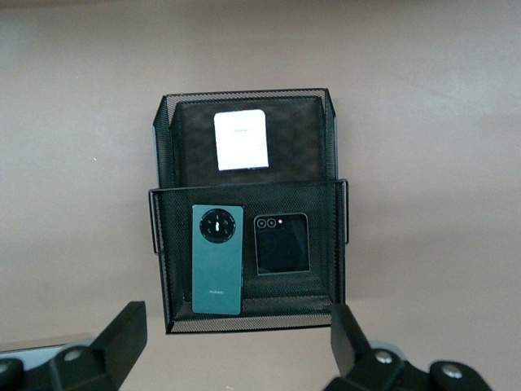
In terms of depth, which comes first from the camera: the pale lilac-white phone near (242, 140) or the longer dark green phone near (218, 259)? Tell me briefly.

The longer dark green phone is closer.

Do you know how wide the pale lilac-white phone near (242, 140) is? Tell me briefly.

Somewhere near 8.6 cm.

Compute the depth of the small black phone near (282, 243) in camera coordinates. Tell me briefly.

Roughly 42.5 cm from the viewpoint.

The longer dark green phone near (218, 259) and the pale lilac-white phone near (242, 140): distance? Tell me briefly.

About 21.1 cm.

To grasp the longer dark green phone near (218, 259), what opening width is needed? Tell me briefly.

About 6.9 cm across.

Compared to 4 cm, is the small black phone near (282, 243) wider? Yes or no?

yes

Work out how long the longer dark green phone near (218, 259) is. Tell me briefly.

Around 15.3 cm, longest side.

